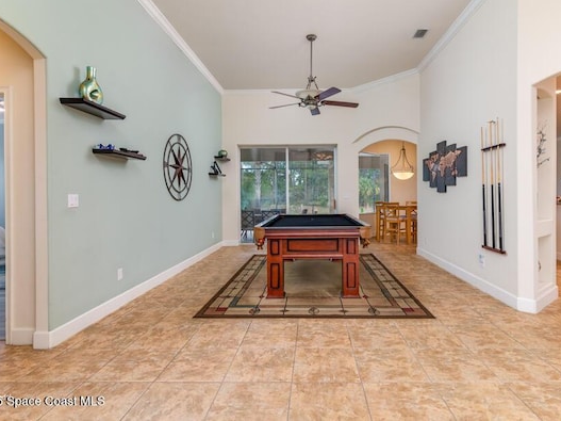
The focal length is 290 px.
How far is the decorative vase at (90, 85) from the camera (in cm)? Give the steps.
Opposite edges: (88, 65), (99, 104)
Real size ≈ 36.2 cm
Size in pixels = √((99 − 88)² + (104 − 65)²) = 41 px
Distance = focal length × real size / size in pixels = 290 × 36.2 / 41 = 256.0 cm
